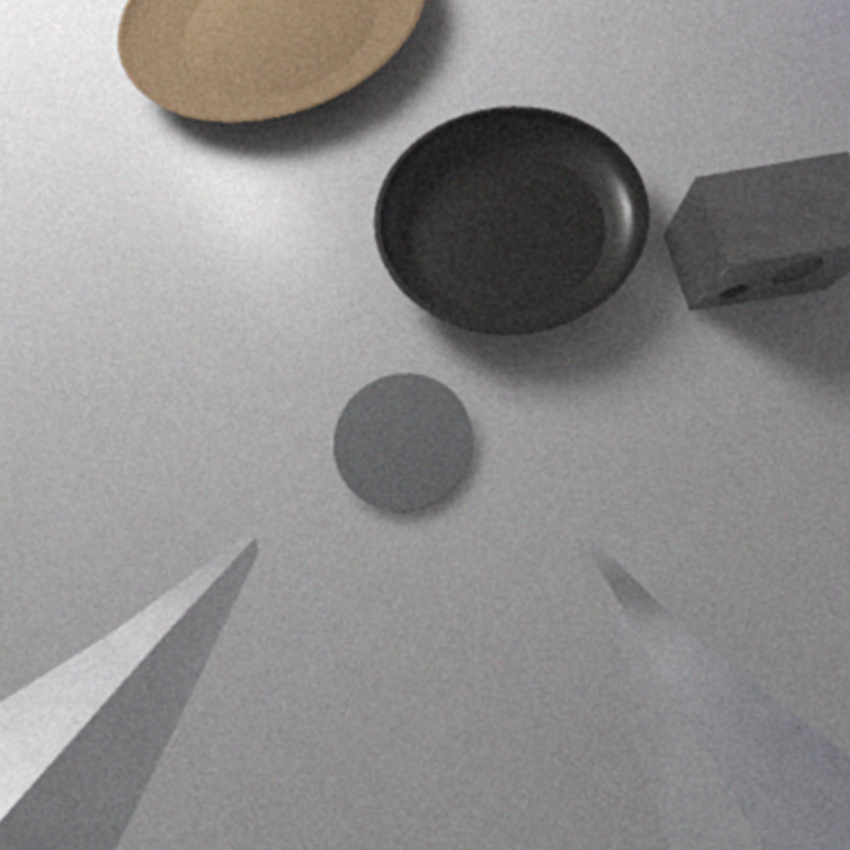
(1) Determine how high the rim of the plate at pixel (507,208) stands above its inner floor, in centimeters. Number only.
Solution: 1.8
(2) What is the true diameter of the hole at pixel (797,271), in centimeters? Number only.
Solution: 2.5
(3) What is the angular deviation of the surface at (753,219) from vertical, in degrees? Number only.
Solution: 90
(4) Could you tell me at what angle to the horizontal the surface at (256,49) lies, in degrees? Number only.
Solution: 0
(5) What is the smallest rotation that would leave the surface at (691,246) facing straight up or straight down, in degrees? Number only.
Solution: 90
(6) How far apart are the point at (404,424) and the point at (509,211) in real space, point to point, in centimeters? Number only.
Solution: 17.4
